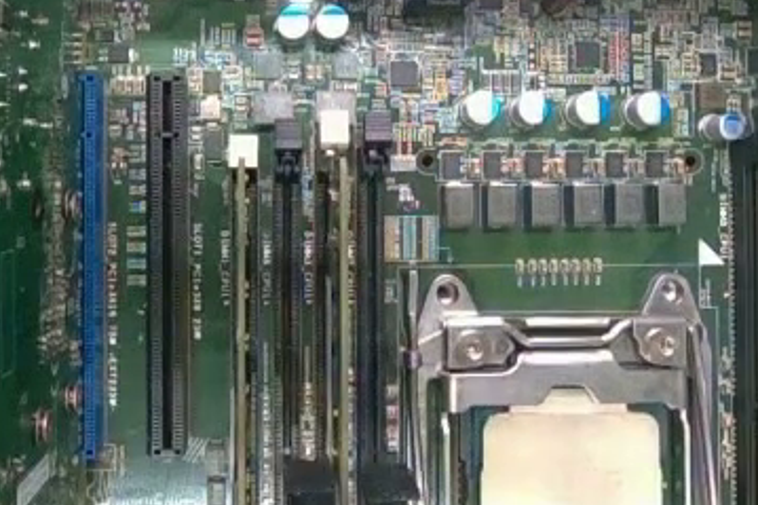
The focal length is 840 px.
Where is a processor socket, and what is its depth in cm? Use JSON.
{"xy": [573, 474], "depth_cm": 19.8}
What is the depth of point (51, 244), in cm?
16.7
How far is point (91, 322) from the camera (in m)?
0.20
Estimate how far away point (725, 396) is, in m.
0.21
